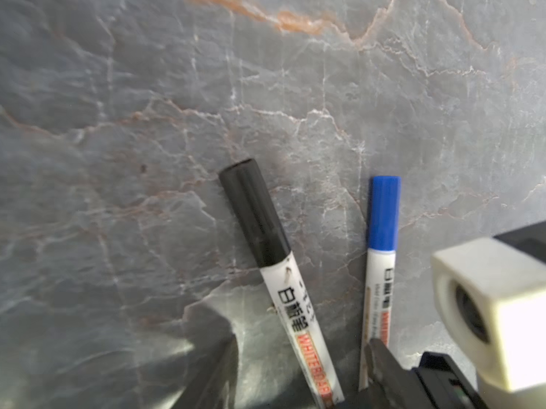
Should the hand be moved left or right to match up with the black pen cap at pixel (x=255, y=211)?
For the black pen cap at pixel (x=255, y=211), it's left.
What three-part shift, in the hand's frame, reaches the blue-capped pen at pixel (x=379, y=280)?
It's 44 mm right, 5 mm up and 35 mm forward.
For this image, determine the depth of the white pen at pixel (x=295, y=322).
It's roughly 105 mm from the lens.
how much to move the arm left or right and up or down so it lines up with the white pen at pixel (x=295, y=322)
Move 1 mm right and 3 mm up.
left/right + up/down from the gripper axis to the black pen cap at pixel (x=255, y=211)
Aligning the claw with the black pen cap at pixel (x=255, y=211) in the end effector's frame takes 13 mm left and 49 mm up.
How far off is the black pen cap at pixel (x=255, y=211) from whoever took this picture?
I'd say 87 mm.
